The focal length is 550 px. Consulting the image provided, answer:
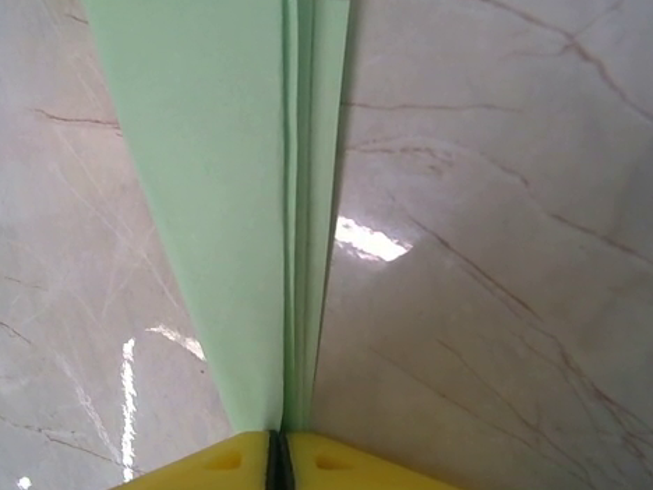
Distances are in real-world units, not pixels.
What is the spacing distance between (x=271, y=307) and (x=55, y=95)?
0.06 metres

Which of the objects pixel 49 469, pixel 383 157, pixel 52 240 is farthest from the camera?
pixel 49 469

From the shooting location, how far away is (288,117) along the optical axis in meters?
0.07

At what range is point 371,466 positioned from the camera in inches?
2.98

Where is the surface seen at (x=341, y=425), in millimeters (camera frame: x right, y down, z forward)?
(2, 28, 84)

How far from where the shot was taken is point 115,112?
8.8cm

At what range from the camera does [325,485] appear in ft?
0.23

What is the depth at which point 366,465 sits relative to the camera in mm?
76

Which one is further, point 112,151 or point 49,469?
point 49,469

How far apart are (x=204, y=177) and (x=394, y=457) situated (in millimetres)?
50

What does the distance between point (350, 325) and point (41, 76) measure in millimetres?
72

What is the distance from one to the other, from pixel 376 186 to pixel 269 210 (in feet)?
0.05

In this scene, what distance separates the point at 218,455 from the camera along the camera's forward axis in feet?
0.26

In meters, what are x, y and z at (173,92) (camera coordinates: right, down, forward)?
(-0.022, -0.022, 0.079)

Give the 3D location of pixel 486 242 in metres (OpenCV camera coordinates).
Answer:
(0.018, 0.000, 0.063)

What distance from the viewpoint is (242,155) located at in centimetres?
7.5

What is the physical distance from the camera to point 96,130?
0.09 m

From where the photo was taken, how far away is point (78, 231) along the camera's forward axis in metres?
0.10

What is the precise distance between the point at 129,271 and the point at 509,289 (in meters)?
0.07

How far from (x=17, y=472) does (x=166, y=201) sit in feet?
0.45

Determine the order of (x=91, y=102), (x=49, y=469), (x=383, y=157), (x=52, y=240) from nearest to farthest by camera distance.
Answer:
(x=383, y=157)
(x=91, y=102)
(x=52, y=240)
(x=49, y=469)

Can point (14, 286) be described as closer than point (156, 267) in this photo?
No

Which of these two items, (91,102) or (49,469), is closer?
(91,102)
